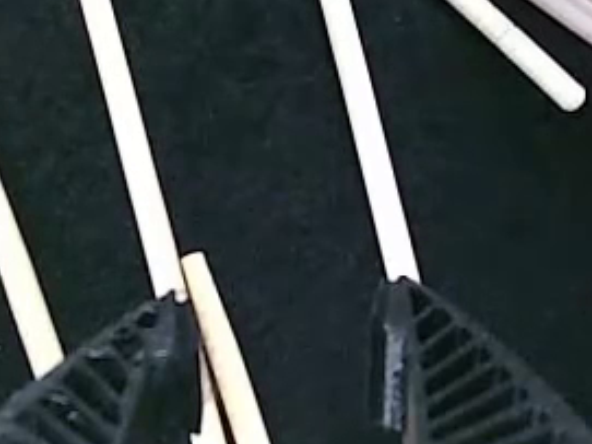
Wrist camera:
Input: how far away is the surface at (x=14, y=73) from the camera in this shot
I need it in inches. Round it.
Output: About 7 in from the camera.
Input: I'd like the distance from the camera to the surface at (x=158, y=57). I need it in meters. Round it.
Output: About 0.19 m from the camera.
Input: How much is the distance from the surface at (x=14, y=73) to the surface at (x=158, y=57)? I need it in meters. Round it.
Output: It's about 0.03 m.
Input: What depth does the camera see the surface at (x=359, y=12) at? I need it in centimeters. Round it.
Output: I'd estimate 20 cm.
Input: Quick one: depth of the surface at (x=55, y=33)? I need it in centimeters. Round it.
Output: 19 cm or so.
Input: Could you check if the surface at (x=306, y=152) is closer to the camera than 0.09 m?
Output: no
